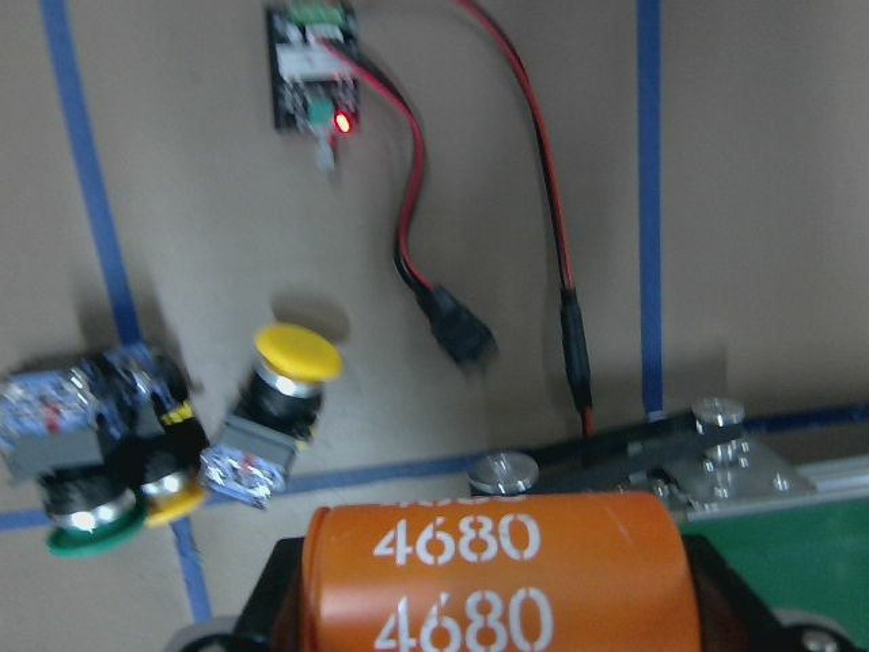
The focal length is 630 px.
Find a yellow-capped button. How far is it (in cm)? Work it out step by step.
Location: (296, 353)
Edges: (255, 339), (341, 367)
Span in pixels = √((341 - 255)² + (367 - 339)²) = 90 px
Physical span ≈ 3.8 cm
Depth = focal length · physical span / span in pixels = 630 · 3.8 / 90 = 26.6 cm
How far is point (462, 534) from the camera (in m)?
0.14
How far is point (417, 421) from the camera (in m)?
0.31
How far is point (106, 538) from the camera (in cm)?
25.1
